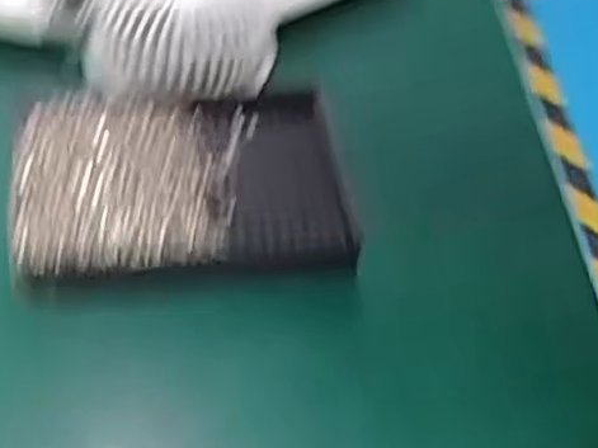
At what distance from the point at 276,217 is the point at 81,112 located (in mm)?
94

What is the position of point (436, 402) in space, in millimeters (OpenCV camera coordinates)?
(71, 94, 481)

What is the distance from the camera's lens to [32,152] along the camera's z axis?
36.2 centimetres

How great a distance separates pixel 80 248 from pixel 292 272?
3.40 inches

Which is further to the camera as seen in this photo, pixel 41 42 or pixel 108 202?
pixel 41 42

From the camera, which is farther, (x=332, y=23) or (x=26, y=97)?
(x=332, y=23)

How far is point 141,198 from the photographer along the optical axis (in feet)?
1.190

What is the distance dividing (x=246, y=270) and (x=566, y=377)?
7.94 inches

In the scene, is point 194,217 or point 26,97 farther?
point 26,97

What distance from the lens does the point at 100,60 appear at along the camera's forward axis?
42.4 centimetres

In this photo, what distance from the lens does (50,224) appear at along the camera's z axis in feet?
1.143

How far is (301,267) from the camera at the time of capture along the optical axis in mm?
371

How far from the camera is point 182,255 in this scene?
356mm

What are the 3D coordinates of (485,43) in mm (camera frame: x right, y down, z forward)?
(94, -91, 485)

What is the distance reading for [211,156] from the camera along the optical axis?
386mm

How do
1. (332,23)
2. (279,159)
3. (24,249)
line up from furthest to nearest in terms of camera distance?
(332,23) > (279,159) > (24,249)

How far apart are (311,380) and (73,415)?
0.130m

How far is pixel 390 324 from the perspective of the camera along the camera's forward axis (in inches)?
18.16

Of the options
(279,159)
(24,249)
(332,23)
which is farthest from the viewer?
(332,23)

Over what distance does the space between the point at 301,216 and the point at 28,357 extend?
0.184m

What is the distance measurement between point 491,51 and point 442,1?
3.6cm

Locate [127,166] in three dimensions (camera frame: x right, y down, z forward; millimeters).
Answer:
(-70, -23, 369)

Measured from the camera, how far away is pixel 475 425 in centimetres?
48.8
